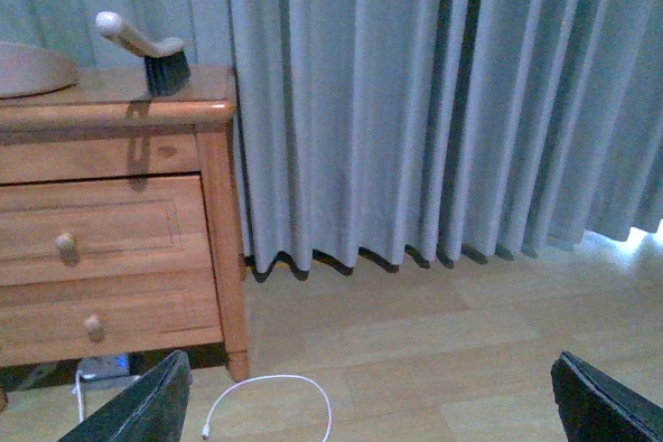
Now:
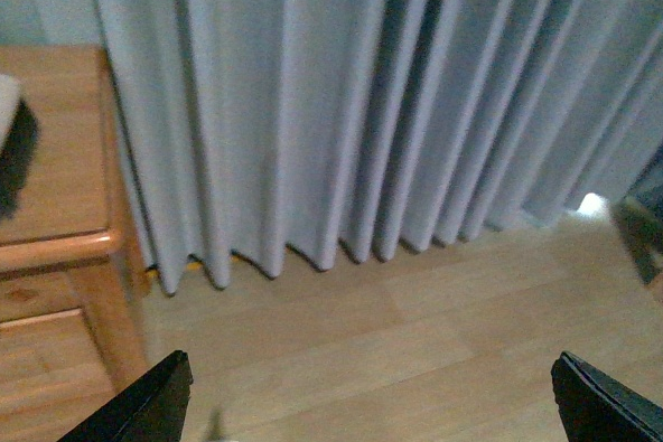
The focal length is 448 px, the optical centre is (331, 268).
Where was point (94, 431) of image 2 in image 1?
on the gripper
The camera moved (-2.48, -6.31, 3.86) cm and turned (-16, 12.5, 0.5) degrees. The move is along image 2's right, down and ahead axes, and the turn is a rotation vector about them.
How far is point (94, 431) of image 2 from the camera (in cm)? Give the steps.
In image 1: it moves with the camera, so can't triangulate
Depth ≈ 7.3 cm
